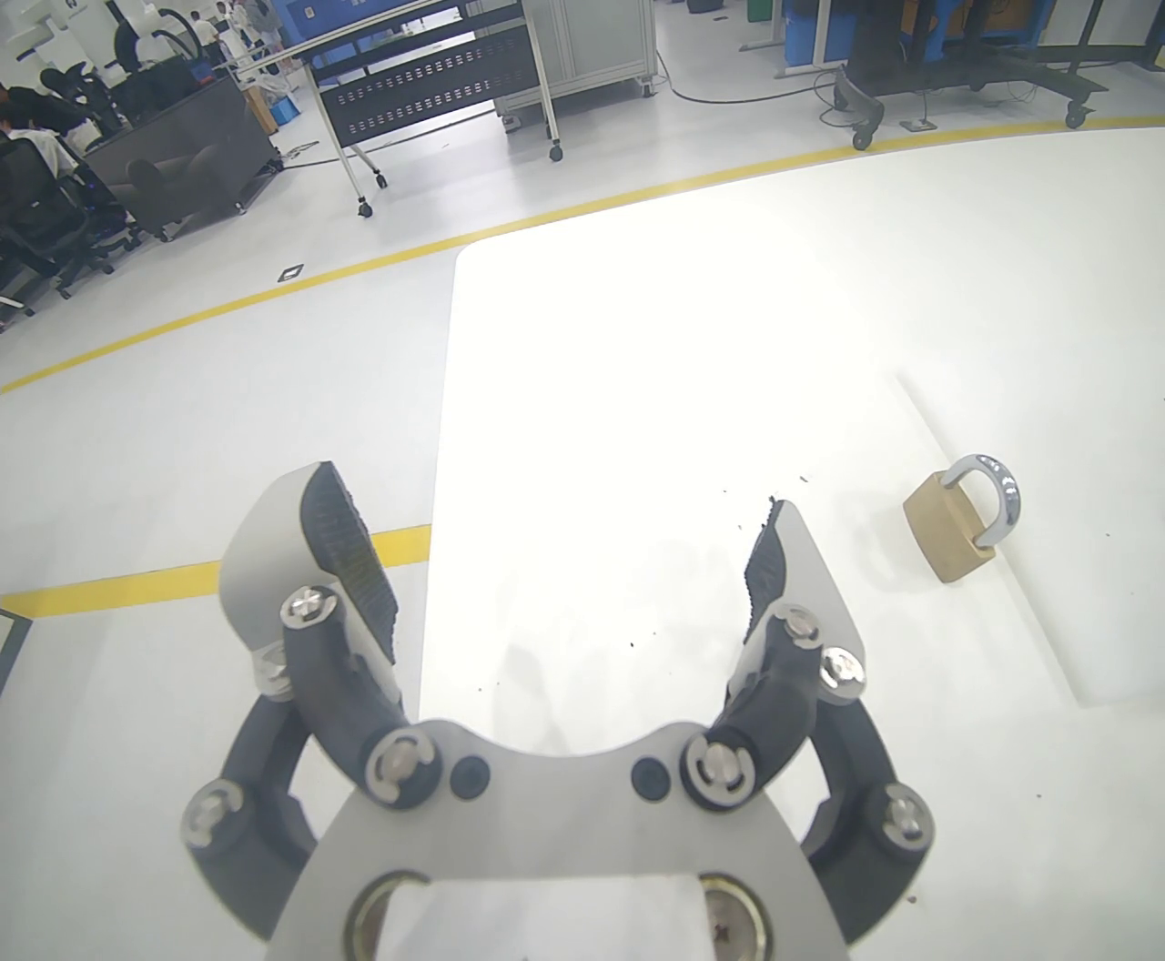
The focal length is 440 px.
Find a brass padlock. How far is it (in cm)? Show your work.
Pixel: (957, 541)
Edges: (917, 542), (1017, 486)
Size in the image = √((1017 − 917)² + (542 − 486)²) = 115 px
Real size ≈ 5.0 cm
Depth = focal length × real size ÷ size in the image = 440 × 5.0 ÷ 115 = 19.1 cm
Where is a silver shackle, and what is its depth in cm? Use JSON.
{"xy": [1005, 521], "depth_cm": 17.2}
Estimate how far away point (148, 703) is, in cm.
96.6
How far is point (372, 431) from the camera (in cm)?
131.8
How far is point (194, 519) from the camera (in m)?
1.273
